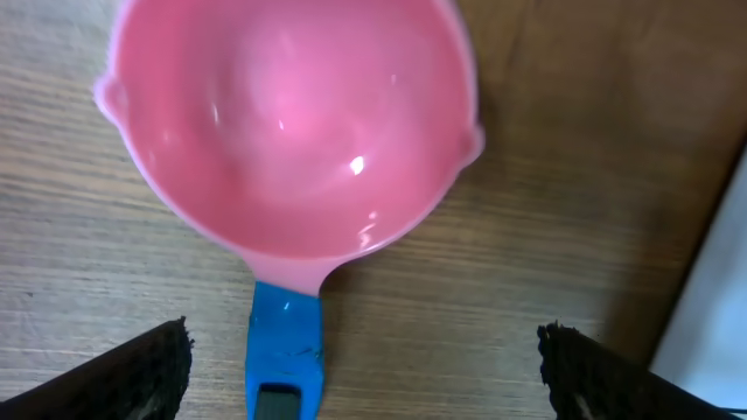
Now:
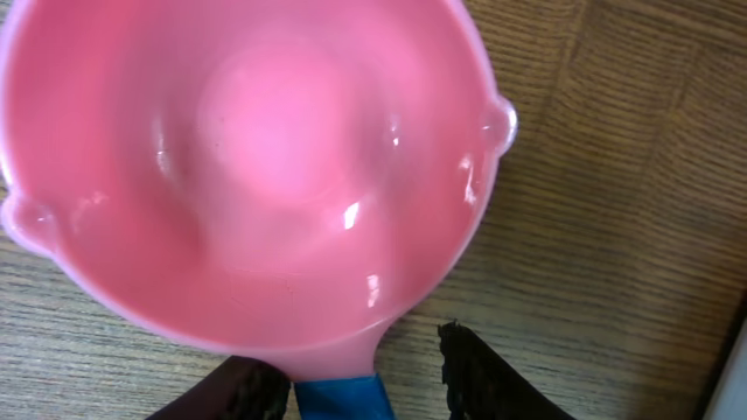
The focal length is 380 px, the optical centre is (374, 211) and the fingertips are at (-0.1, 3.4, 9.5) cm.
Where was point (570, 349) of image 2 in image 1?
[547, 263]
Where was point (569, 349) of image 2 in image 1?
[546, 263]
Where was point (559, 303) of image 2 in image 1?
[535, 224]
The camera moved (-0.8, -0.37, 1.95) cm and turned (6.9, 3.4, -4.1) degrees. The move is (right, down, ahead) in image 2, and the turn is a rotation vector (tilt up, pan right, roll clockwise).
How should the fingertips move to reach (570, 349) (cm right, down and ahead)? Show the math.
Same point in image 1: (547, 263)
Lens distortion: small
With the camera's turn undone = (547, 263) rotated by (-6.9, -3.4, 4.1) degrees = (519, 320)
Parallax in x = 519 - 570 = -51 px
Pixels from centre = 519 - 374 = 145 px
Depth = (focal length * move right - pixels from centre * move ahead) / parallax = (380 * (-0.8) - 145 * 1.95) / (-51) = (-304 - 282.75) / (-51) = -586.75 / (-51) = 11.5 cm
Right of the camera = (x - centre x) * depth / focal length = (570 - 374) * 11.5 / 380 = 5.9 cm
Down from the camera = (y - centre y) * depth / focal length = (349 - 211) * 11.5 / 380 = 4.2 cm
From the fingertips = (right, down, depth) - fingertips = (5.9, 4.2, 11.5) - (-0.1, 3.4, 9.5) = (6.0, 0.8, 2.0) cm
Between the fingers? no
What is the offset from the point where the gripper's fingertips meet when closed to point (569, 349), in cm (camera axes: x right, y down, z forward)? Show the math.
Same point in image 1: (546, 263)
Lens distortion: small
With the camera's turn undone = (546, 263) rotated by (-6.9, -3.4, 4.1) degrees = (518, 320)
Parallax in x = 518 - 569 = -51 px
Pixels from centre = 518 - 374 = 144 px
Depth = (focal length * move right - pixels from centre * move ahead) / parallax = (380 * (-0.8) - 144 * 1.95) / (-51) = (-304 - 280.8) / (-51) = -584.8 / (-51) = 11.5 cm
Right of the camera = (x - centre x) * depth / focal length = (569 - 374) * 11.5 / 380 = 5.9 cm
Down from the camera = (y - centre y) * depth / focal length = (349 - 211) * 11.5 / 380 = 4.2 cm
From the fingertips = (right, down, depth) - fingertips = (5.9, 4.2, 11.5) - (-0.1, 3.4, 9.5) = (6.0, 0.8, 2.0) cm
Between the fingers? no
